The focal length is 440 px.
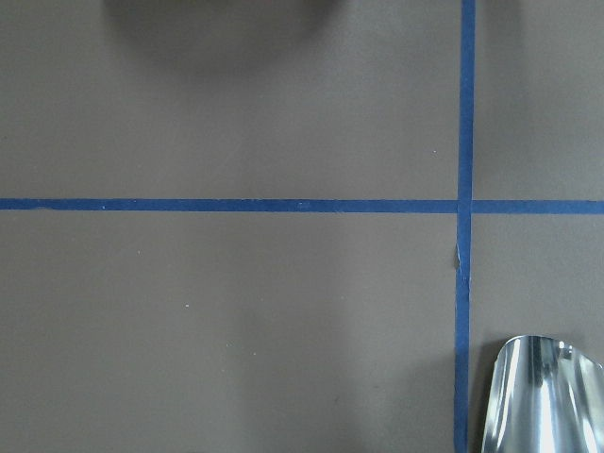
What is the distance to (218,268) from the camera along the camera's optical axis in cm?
35.1

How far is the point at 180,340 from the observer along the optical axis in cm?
35.5

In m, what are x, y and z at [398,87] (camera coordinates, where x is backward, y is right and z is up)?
(-0.332, 0.073, 0.105)

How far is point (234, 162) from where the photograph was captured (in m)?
0.35

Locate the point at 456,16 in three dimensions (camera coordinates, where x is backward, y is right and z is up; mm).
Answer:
(-326, 115, 156)

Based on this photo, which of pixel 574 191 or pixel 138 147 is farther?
pixel 138 147

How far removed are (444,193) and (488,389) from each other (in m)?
0.15

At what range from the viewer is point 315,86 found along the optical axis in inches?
13.38

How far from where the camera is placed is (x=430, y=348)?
33.1cm

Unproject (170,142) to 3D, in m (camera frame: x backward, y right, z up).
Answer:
(-0.355, -0.108, 0.068)

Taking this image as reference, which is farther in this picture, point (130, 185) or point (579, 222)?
point (130, 185)

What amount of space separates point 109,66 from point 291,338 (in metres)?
0.27

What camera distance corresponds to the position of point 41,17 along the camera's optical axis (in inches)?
14.49

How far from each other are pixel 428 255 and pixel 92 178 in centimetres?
28.0

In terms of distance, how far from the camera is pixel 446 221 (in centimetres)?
32.8

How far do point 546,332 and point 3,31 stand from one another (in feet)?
1.65

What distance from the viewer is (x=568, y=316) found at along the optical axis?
1.046 feet

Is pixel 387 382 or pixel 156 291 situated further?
pixel 156 291

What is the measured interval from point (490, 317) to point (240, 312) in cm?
19.1

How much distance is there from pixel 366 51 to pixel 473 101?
0.291 feet

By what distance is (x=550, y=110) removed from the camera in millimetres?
319
